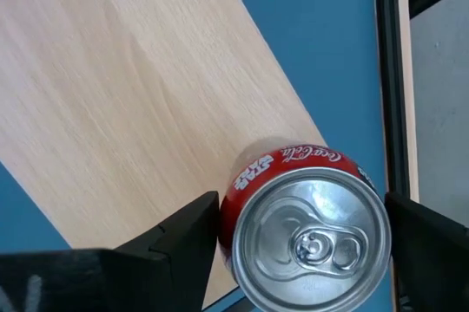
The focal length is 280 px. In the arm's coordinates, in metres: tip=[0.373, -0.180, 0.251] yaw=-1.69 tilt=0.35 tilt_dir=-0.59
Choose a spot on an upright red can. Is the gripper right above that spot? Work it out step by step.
Upright red can: at (302, 220)
Where the gripper would land: (303, 205)
Error right in the image ≈ -0.006 m
Error up in the image ≈ -0.001 m
Image right, in the arm's axes = (cos(yaw), sin(yaw)) = (cos(-1.69), sin(-1.69)) = (-0.119, -0.993)
Image up, in the arm's axes = (-sin(yaw), cos(yaw)) = (0.993, -0.119)
Move = error right × image right + error up × image up = -0.006 × (-0.119, -0.993) + (-0.001) × (0.993, -0.119) = (0.000, 0.006) m
Goal = tip + move = (0.373, -0.180) + (0.000, 0.006) = (0.373, -0.174) m
Length of the move = √(0.000² + 0.006²) = 0.006 m
Lined up (within 0.02 m)? 0.006 < 0.02, so yes
